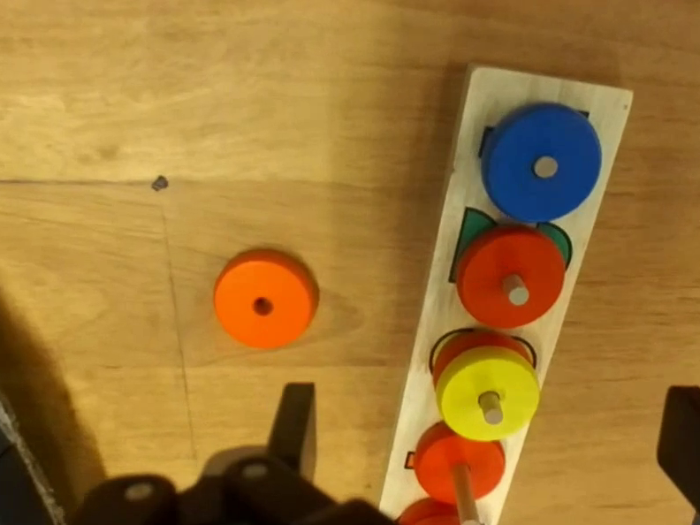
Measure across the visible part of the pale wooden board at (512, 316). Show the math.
Physical size ≈ 5.4 cm
Edge pixels: (424, 295), (561, 328)
Size in pixels = √((561 - 424)² + (328 - 295)²) = 141 px
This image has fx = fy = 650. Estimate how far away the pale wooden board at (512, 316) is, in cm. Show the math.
Depth = focal length × physical size / size in pixels = 650 × 5.4 / 141 = 24.9 cm
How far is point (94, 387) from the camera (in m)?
0.269
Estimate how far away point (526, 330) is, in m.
0.246
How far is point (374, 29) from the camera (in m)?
0.209
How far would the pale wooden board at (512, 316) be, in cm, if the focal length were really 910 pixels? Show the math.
Depth = focal length × physical size / size in pixels = 910 × 5.4 / 141 = 34.9 cm
